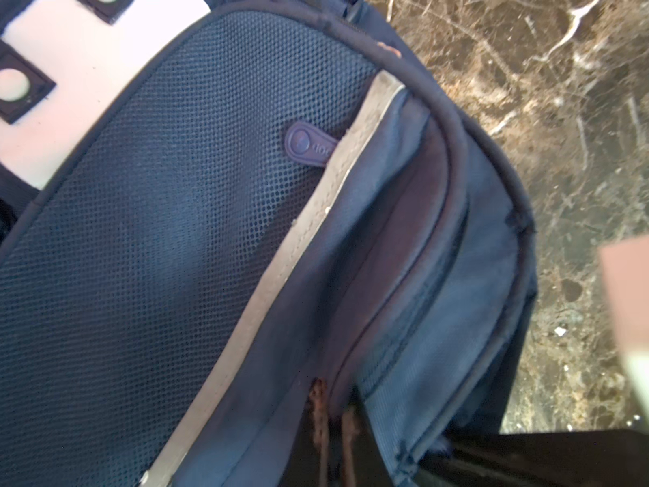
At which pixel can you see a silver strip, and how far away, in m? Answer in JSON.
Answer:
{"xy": [288, 252], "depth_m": 0.103}

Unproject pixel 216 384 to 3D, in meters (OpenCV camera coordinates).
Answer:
(-0.044, 0.054, 0.116)

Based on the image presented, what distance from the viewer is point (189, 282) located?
117mm

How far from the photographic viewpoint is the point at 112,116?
0.384ft

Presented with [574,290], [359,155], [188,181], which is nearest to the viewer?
[359,155]

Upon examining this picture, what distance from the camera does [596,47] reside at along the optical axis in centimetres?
21.9

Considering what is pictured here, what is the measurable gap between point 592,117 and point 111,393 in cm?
35.8

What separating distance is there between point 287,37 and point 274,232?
0.07 m

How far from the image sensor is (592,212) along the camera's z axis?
206mm

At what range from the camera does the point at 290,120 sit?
0.325 ft

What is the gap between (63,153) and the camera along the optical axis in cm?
13.3

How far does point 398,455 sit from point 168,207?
0.421 ft

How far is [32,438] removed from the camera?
11.5 centimetres

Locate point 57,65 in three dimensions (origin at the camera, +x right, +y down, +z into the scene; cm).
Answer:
(-12.4, -7.8, 13.0)

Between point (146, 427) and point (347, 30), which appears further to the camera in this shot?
point (146, 427)

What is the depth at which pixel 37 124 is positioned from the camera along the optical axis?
13.1cm

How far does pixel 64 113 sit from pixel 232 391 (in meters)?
0.14
